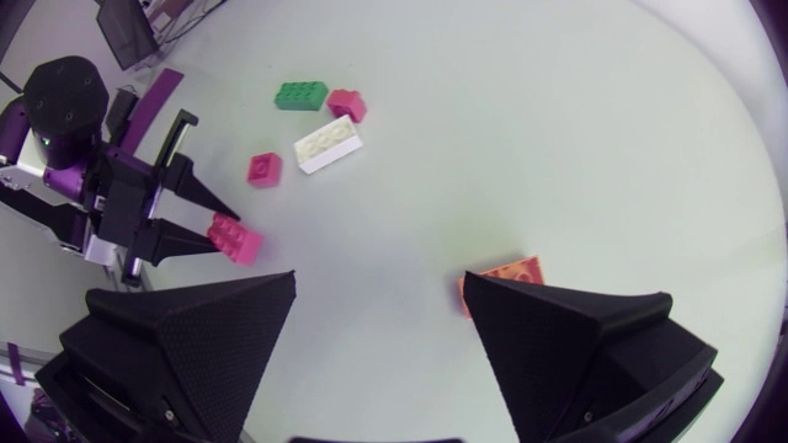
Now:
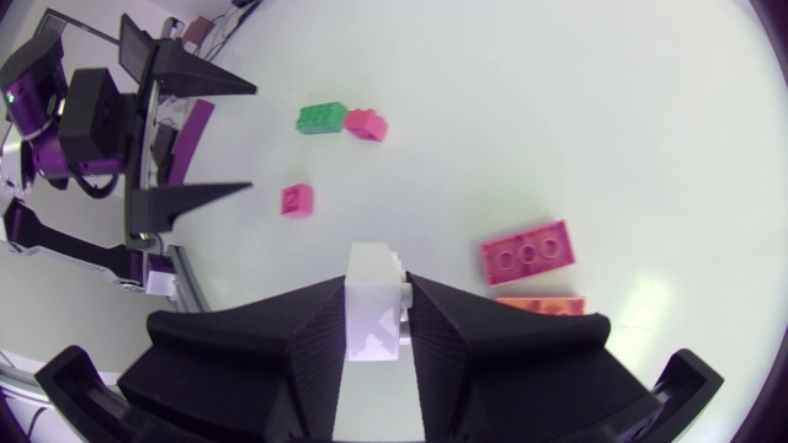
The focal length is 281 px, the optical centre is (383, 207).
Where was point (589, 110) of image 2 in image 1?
[552, 120]
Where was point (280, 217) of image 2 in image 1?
[246, 183]
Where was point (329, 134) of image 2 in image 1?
[306, 112]
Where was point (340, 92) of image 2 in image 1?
[322, 74]
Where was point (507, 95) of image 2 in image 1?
[482, 99]
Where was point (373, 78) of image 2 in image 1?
[358, 67]
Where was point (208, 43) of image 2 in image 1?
[185, 17]
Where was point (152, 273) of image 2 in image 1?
[93, 239]
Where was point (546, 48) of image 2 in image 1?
[521, 66]
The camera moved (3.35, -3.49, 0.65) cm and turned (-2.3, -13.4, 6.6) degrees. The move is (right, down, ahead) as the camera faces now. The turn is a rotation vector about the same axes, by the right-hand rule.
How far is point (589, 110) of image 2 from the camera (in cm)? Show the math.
In image 1: (552, 120)
Lens distortion: too large to triangulate
Depth by eye ≈ 17.7 cm
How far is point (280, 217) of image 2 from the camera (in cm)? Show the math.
In image 1: (246, 183)
Lens distortion: too large to triangulate
Depth by eye ≈ 33.2 cm
